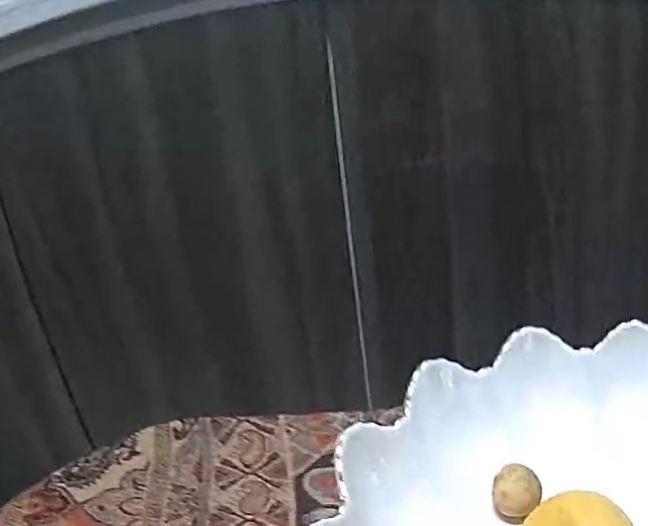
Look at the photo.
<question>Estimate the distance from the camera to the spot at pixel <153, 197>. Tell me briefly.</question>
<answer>The depth is 0.665 metres.</answer>
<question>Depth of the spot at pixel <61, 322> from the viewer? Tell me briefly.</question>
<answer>It's roughly 0.726 metres from the lens.</answer>
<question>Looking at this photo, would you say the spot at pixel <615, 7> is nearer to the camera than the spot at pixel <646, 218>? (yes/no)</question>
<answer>Yes.</answer>
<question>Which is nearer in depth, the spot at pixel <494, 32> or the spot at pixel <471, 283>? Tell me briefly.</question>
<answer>The spot at pixel <494, 32>, it seems.</answer>
